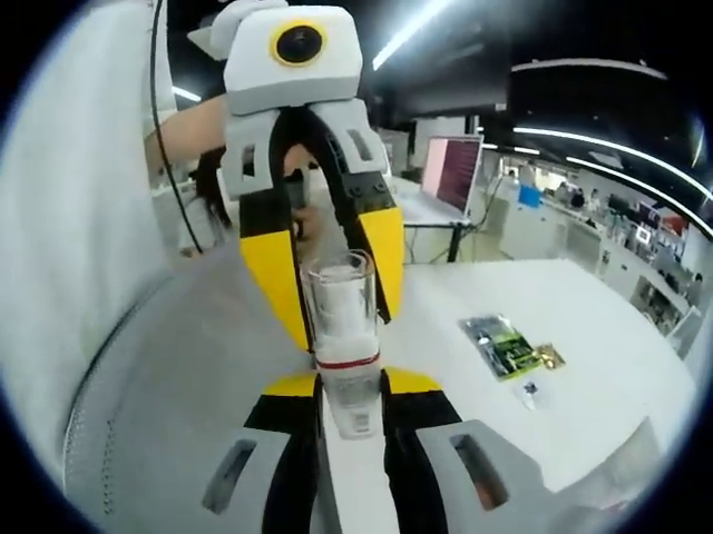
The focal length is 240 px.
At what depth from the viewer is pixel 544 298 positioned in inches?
19.25

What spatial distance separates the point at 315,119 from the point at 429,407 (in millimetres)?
154

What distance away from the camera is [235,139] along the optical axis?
0.334ft

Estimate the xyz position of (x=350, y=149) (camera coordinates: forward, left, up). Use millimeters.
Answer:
(112, 1, 62)

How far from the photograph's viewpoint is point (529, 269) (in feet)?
2.145

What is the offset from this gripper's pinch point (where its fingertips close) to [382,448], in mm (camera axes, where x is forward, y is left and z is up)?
(81, -23, -150)

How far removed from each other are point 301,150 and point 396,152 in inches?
199.17

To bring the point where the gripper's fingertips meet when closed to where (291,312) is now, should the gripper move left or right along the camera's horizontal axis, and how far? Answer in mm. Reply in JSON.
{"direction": "left", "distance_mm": 34}

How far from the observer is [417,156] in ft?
13.129

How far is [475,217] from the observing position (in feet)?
10.497

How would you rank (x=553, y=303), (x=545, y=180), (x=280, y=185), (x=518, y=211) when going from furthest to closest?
(x=545, y=180) > (x=518, y=211) > (x=553, y=303) > (x=280, y=185)

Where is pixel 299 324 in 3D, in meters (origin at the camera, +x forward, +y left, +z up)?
(0.086, 0.020, -0.021)

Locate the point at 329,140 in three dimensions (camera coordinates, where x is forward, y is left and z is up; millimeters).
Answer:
(114, 13, 69)

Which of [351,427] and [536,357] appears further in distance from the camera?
[536,357]

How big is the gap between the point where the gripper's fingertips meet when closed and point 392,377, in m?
0.033

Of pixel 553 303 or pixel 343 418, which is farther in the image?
pixel 553 303

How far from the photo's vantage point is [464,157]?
56.9 centimetres

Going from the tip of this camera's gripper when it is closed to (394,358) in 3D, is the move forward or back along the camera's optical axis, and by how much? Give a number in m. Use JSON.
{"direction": "forward", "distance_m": 0.213}

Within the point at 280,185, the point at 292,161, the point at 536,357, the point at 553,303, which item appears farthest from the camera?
the point at 553,303

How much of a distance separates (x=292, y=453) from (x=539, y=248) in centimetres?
278.0

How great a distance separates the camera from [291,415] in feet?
0.219

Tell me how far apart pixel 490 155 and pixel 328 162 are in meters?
5.420

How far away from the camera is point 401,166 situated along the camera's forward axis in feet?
14.734

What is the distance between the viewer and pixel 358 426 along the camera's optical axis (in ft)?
0.365

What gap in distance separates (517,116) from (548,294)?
4756mm

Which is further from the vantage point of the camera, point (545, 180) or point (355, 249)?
point (545, 180)

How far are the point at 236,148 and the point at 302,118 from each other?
0.045 m
